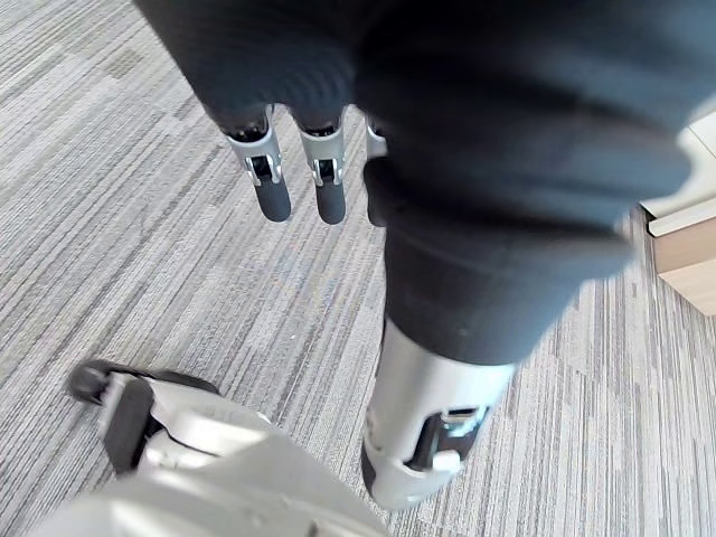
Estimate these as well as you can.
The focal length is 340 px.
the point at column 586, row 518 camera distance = 34.0 inches
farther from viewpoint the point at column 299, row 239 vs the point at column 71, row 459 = The point at column 299, row 239
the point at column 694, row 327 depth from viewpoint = 57.6 inches
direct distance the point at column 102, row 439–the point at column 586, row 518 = 41.8 inches
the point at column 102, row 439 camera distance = 17.1 inches
